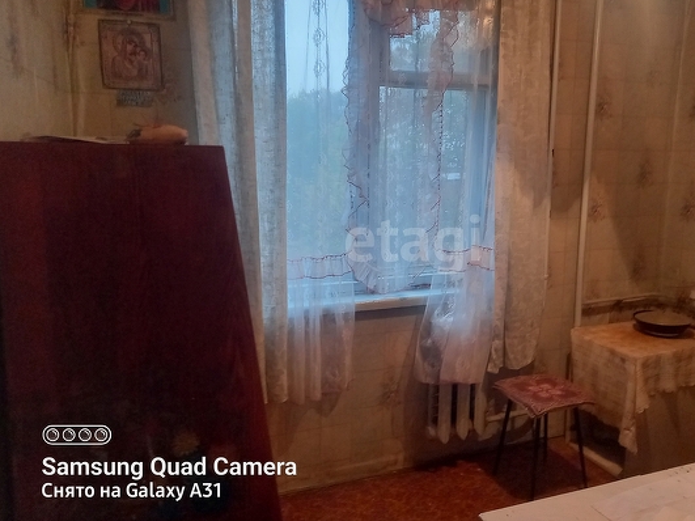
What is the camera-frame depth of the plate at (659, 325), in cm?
313.3
